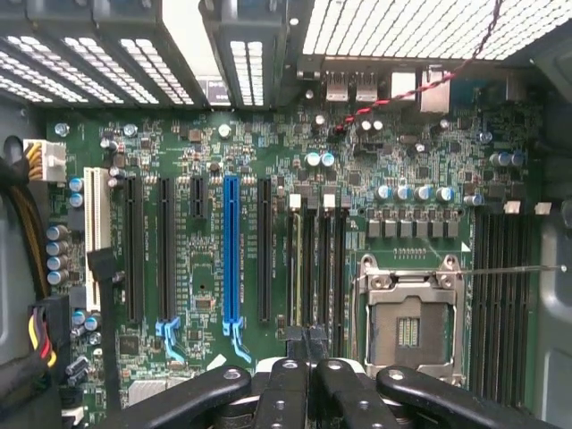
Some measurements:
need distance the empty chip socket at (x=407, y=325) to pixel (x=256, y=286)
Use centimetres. 10.5 cm
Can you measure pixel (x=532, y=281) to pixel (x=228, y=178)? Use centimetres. 21.7 cm
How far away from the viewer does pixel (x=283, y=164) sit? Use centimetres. 22.7 cm
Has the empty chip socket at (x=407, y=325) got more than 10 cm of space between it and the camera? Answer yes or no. Yes
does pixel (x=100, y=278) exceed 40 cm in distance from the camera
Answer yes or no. No
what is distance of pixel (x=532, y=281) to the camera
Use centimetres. 24.0 cm
